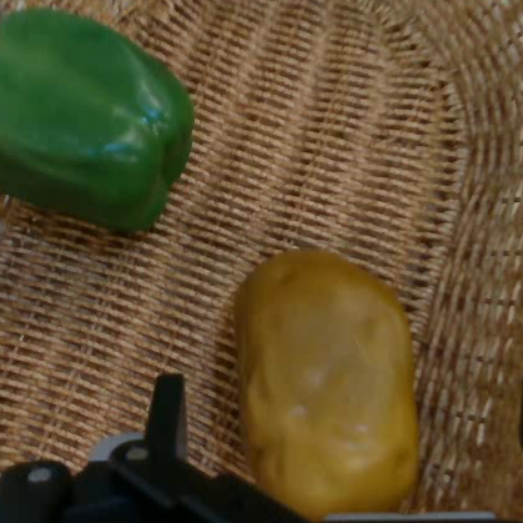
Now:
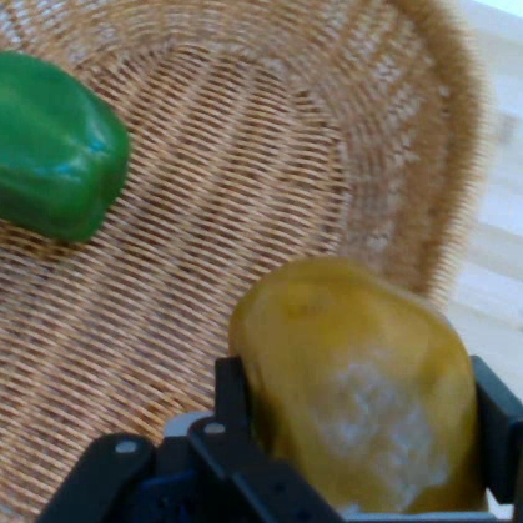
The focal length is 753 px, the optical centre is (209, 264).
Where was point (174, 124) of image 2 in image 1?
[241, 78]
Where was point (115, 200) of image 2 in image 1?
[178, 177]
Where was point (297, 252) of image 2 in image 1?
[405, 227]
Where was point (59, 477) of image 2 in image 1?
hidden
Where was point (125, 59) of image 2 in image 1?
[177, 4]
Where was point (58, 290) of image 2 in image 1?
[118, 289]
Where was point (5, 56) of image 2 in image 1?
[36, 14]
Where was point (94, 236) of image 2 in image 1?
[156, 222]
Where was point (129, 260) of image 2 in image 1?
[200, 248]
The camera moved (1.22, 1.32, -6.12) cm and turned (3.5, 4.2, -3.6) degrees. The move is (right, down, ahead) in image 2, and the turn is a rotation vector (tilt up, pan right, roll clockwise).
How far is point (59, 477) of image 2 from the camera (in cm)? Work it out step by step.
Match in image 1: hidden, so can't triangulate
Depth ≈ 32.6 cm
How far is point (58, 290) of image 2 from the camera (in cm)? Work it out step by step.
Match in image 1: (118, 289)
Lens distortion: small
With the camera's turn undone = (118, 289) rotated by (-3.5, -4.2, 3.6) degrees = (58, 328)
Shift in y = 328 − 290 = 38 px
Pixels from centre = 328 − 264 = 64 px
Depth = (focal length × move down − pixels from centre × move ahead) ÷ shift = (753 × 1.32 − 64 × (-6.12)) ÷ 38 = (993.96 − (-391.68)) ÷ 38 = 1385.64 ÷ 38 = 36.5 cm
